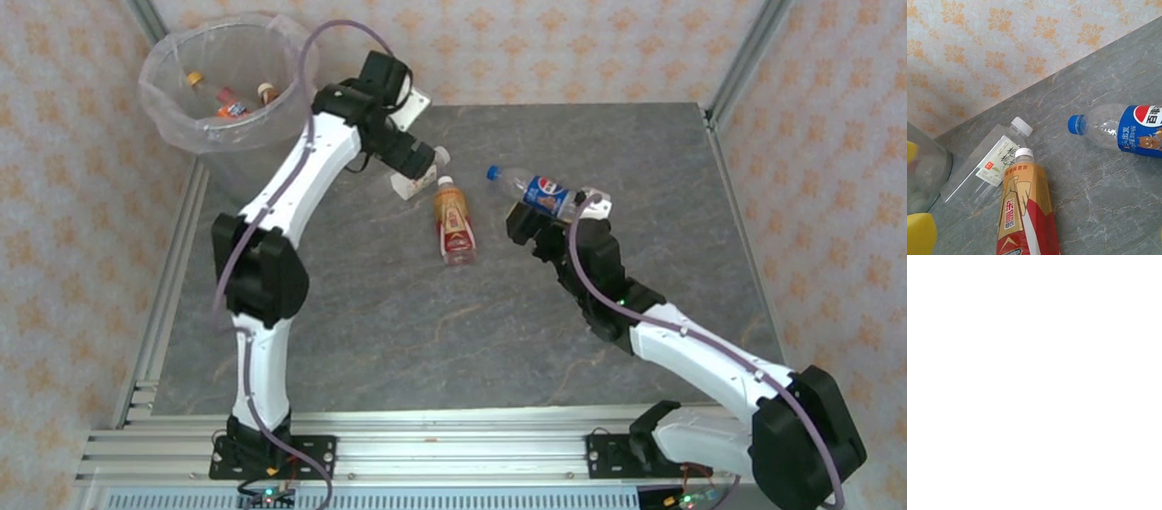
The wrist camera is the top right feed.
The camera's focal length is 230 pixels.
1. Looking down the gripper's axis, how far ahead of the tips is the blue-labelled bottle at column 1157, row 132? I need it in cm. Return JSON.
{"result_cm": 15.5}
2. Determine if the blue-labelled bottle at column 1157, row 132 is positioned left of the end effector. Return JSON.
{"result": false}
